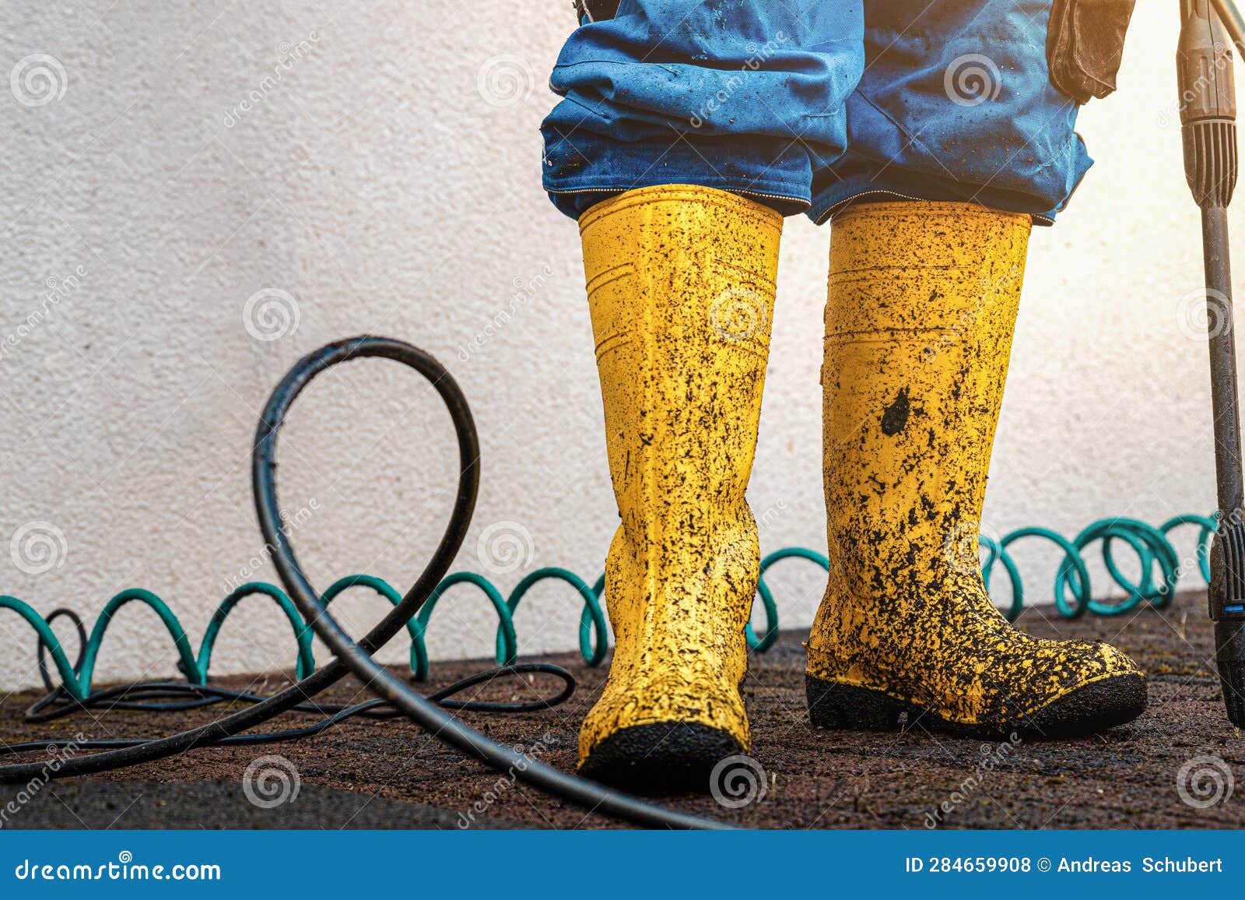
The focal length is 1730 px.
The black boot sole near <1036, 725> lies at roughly 122 cm from the camera.
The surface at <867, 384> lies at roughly 133 cm from the camera.
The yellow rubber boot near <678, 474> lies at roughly 116 cm from the camera.
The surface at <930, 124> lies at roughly 130 cm from the camera.
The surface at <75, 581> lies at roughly 180 cm from the camera.
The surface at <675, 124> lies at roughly 116 cm from the camera.
